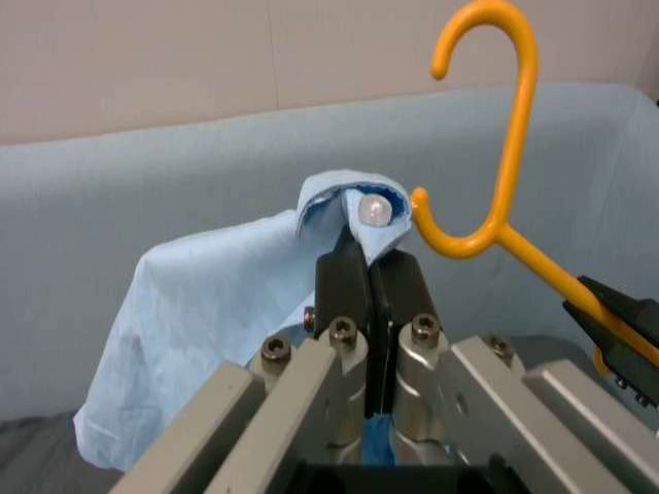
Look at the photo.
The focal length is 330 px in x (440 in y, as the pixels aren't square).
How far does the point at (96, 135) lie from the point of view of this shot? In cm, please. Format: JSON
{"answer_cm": 58.3}
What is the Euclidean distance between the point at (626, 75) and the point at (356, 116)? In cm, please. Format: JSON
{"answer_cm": 53.7}
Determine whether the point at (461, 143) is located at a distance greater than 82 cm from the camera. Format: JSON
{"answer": false}
